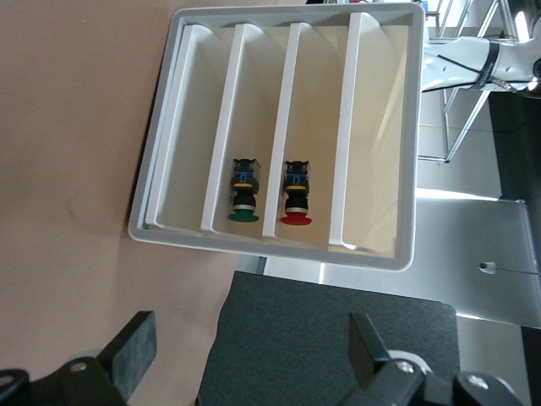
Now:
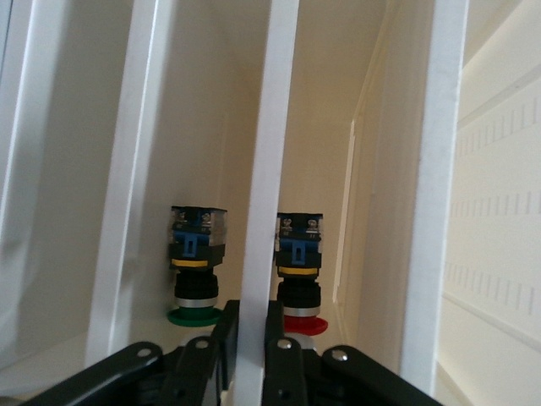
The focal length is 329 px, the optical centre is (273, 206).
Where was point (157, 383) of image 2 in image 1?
on the gripper
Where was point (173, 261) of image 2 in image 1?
[234, 185]
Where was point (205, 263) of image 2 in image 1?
[250, 185]
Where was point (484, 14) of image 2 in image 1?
[386, 70]
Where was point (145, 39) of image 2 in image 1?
[232, 79]
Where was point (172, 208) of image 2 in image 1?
[234, 160]
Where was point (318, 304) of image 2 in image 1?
[306, 208]
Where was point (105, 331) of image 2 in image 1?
[212, 194]
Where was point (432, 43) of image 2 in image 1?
[342, 79]
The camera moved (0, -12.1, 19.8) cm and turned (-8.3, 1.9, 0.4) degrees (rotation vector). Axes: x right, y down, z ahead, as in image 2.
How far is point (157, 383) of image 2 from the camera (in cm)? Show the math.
Same point in image 1: it moves with the camera, so can't triangulate
Estimated depth ≈ 10.5 cm
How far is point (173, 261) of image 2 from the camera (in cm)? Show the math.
Same point in image 1: (234, 185)
Lens distortion: small
Corrected for the turn = (234, 185) rotated by (8.3, -1.9, -0.4) degrees = (222, 136)
Disparity in y = 136 − 261 = -125 px
Pixels from centre = 136 − 206 = -70 px
Depth = (focal length × move down − pixels from centre × move ahead) / disparity = (329 × (-12.1) − (-70) × 19.8) / (-125) = (-3980.9 − (-1386)) / (-125) = -2594.9 / (-125) = 20.8 cm
